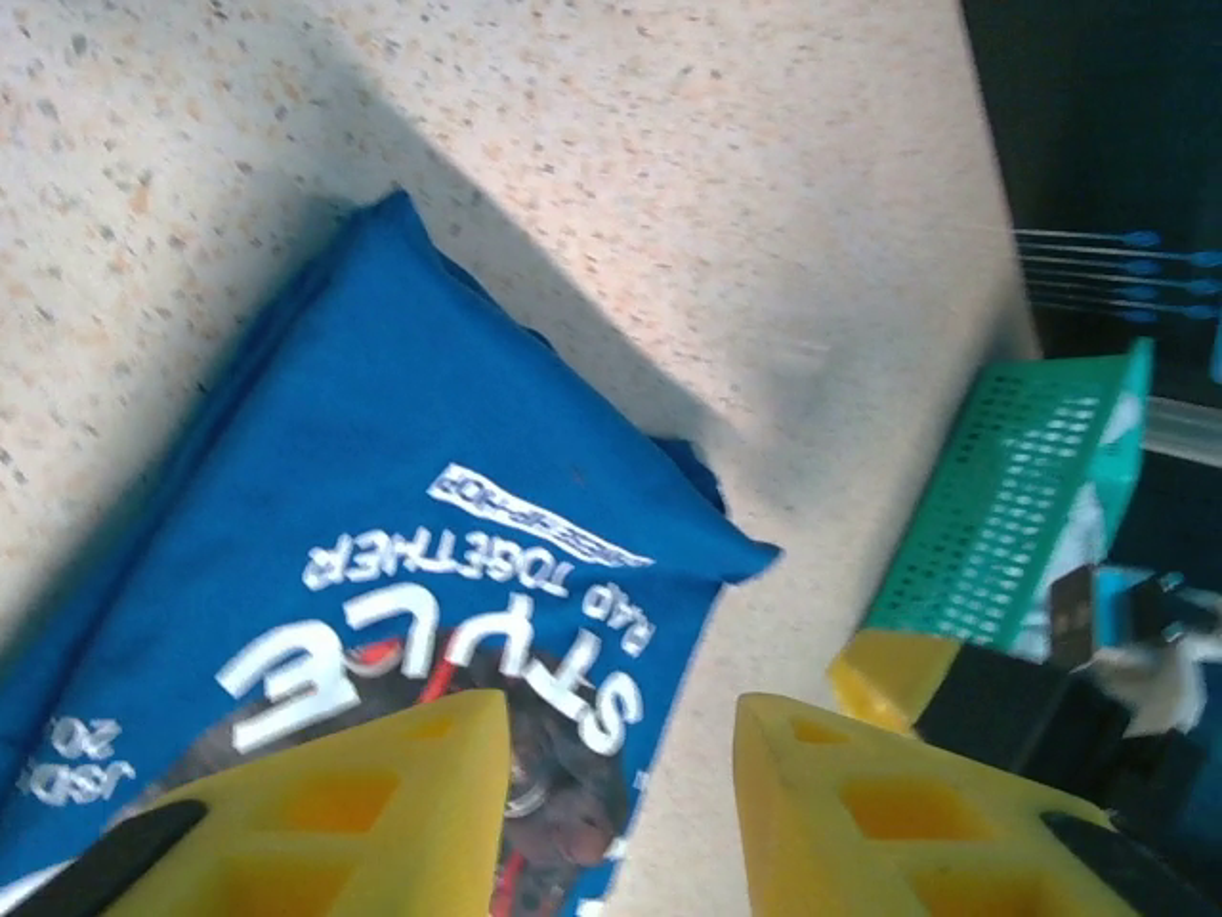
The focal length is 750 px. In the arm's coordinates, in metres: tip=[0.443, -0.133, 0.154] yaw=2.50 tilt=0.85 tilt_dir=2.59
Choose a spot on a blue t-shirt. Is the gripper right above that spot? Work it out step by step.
Blue t-shirt: at (384, 575)
Where the gripper would land: (238, 478)
Gap right in the picture ≈ 0.033 m
Gap up in the picture ≈ -0.040 m
Picture right, in the arm's axes = (cos(yaw), sin(yaw)) = (cos(2.50), sin(2.50)) = (-0.801, 0.598)
Picture up, in the arm's axes = (-sin(yaw), cos(yaw)) = (-0.598, -0.801)
Move = gap right × picture right + gap up × picture up = 0.033 × (-0.801, 0.598) + (-0.040) × (-0.598, -0.801) = (-0.003, 0.052) m
Goal = tip + move = (0.443, -0.133) + (-0.003, 0.052) = (0.440, -0.081) m
Length of the move = √((-0.003)² + 0.052²) = 0.052 m
Lined up (within 0.02 m)? 0.052 ≥ 0.02, so no
